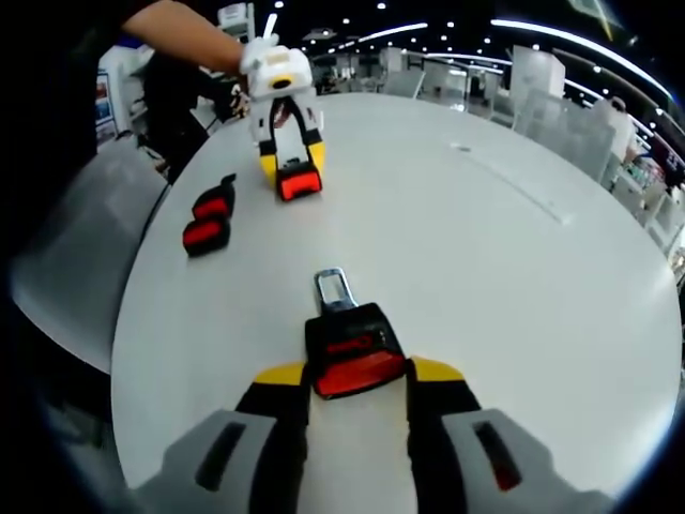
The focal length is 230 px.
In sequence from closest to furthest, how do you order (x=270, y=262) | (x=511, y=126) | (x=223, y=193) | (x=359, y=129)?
(x=270, y=262) → (x=223, y=193) → (x=359, y=129) → (x=511, y=126)

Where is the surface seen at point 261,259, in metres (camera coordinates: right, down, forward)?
(-0.081, -0.002, 0.195)

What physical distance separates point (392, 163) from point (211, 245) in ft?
0.913

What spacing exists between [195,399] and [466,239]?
26.9 cm

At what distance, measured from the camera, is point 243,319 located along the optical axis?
0.153 metres

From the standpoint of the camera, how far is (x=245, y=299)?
166 millimetres

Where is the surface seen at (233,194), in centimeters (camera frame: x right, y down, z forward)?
(-16.0, -9.2, 27.0)

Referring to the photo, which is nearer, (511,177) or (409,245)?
(409,245)

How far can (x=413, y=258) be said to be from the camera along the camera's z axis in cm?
18.7

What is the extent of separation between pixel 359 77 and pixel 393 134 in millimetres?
6103

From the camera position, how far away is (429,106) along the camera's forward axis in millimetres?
838

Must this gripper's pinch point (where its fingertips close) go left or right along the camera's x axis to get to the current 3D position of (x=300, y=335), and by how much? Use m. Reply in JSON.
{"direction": "left", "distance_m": 0.038}

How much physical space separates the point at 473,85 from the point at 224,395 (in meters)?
6.466

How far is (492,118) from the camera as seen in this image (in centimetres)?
205.9

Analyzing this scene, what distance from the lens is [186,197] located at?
1.031ft

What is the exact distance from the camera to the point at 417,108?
0.755 meters

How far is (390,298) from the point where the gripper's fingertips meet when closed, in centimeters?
5.6

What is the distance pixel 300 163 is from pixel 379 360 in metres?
0.259

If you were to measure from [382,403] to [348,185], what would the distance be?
244mm

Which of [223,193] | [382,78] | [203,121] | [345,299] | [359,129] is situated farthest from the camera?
[382,78]

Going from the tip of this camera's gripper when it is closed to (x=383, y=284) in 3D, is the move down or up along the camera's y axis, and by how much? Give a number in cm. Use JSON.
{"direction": "up", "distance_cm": 4.4}

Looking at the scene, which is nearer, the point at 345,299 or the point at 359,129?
the point at 345,299

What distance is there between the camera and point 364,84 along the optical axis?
433.3 centimetres

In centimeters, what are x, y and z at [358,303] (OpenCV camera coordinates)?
(0.5, 3.0, 16.0)

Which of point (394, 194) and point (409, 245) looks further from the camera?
point (394, 194)

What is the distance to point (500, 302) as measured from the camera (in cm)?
15.1

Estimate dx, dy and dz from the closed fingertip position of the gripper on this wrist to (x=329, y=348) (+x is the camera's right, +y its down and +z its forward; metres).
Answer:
(-0.015, -0.018, -0.017)
